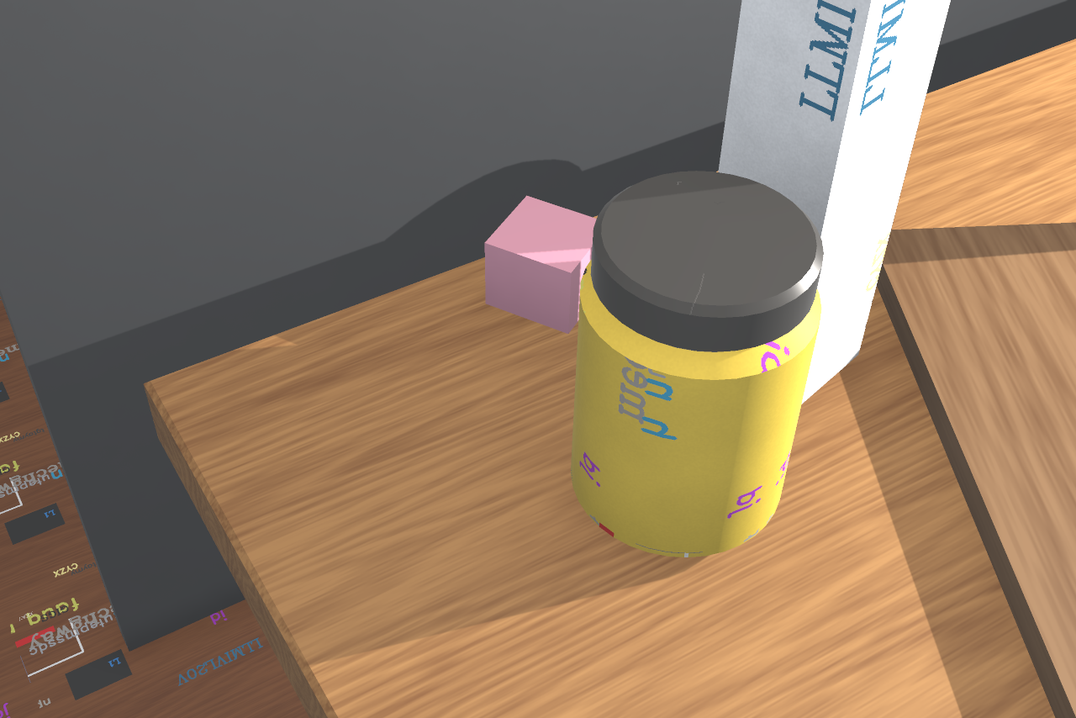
Work out how far the block at column 539, row 263 is from the jar at column 693, row 360.
A) 21.4 cm
B) 3.6 cm
C) 11.8 cm
D) 6.5 cm
Answer: C
Estimate the camera's range to the jar at column 693, row 360.
A) 7.8 cm
B) 15.7 cm
C) 3.9 cm
D) 31.5 cm
Answer: D
Of the block at column 539, row 263 and the point at column 973, row 25, which lies nearer to the camera?
A) the point at column 973, row 25
B) the block at column 539, row 263
Answer: B
Can you tell how far the point at column 804, row 344 is from the camera?
A) 57.2 cm
B) 10.3 cm
C) 32.3 cm
D) 18.3 cm
Answer: C
How do the point at column 731, row 34 and the point at column 763, row 88 compare, which is closer to the camera?
A) the point at column 731, row 34
B) the point at column 763, row 88
Answer: B
